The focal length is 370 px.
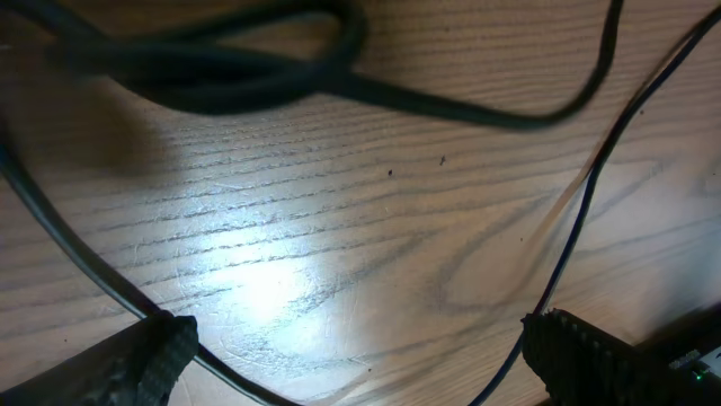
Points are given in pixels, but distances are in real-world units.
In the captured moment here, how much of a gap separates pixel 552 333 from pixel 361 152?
95 millimetres

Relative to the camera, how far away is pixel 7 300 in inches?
4.76

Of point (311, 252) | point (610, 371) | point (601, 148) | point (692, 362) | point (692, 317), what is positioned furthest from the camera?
point (692, 317)

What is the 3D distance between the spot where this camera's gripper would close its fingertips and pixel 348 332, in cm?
9.8

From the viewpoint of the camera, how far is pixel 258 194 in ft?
0.465

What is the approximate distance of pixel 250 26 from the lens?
0.391 ft

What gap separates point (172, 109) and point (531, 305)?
23.7cm

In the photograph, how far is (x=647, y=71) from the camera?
0.205 meters

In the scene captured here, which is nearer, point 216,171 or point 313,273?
point 216,171

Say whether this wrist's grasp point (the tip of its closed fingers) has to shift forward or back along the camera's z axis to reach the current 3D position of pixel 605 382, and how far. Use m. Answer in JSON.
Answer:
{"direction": "back", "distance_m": 0.023}

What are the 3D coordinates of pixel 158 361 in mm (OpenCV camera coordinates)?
(-48, 37, 84)

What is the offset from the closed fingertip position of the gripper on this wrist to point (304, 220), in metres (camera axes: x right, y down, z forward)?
(-0.024, -0.027, 0.059)

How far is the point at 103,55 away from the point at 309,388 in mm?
171

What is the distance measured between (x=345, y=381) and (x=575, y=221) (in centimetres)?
17.0

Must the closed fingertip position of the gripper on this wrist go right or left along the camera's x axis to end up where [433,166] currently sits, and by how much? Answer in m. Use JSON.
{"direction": "right", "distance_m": 0.033}

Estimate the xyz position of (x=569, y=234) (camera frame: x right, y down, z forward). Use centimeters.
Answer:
(13.1, 2.0, 23.2)

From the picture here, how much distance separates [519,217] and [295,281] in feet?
0.425

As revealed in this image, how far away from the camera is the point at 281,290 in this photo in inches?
6.38

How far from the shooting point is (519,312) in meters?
0.244

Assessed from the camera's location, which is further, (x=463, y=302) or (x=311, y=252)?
(x=463, y=302)

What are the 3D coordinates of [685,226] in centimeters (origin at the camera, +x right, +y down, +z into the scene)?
(25.9, 1.8, 29.1)

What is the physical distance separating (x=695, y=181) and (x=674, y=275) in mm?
96

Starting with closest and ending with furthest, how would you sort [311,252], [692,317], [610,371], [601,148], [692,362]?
[610,371], [311,252], [601,148], [692,362], [692,317]

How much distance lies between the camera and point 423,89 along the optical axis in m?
0.153

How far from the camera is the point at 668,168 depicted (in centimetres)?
25.0

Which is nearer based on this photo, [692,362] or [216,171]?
[216,171]

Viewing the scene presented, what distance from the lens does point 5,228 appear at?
0.113 meters
